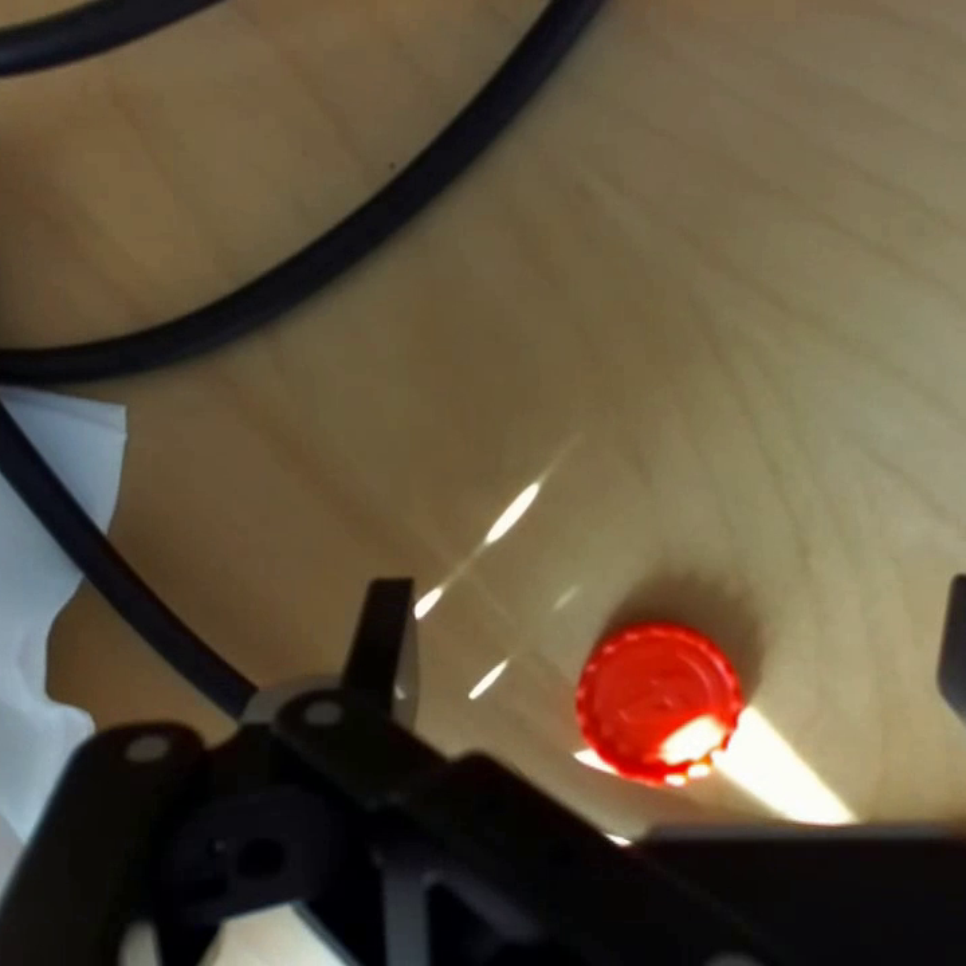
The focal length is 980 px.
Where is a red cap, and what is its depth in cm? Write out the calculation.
Pixel: (659, 682)
Edges: (583, 670), (732, 734)
Size in pixels = √((732 - 583)² + (734 - 670)²) = 162 px
Physical size ≈ 3.1 cm
Distance = focal length · physical size / size in pixels = 980 · 3.1 / 162 = 18.8 cm
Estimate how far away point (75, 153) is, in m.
0.185
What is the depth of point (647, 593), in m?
0.188
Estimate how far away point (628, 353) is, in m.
0.181
